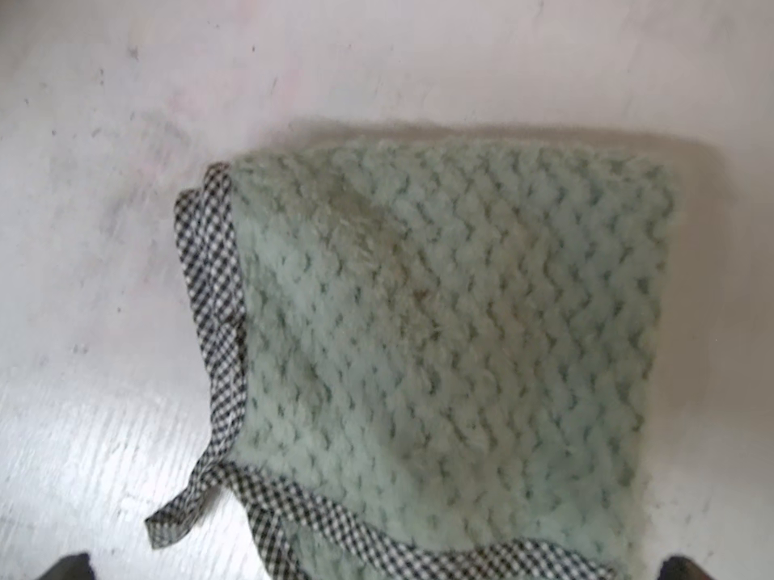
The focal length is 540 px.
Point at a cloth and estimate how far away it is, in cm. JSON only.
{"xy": [424, 287], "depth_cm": 13.8}
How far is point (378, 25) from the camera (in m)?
0.160
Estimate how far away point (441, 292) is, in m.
0.138
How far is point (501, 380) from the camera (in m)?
0.141
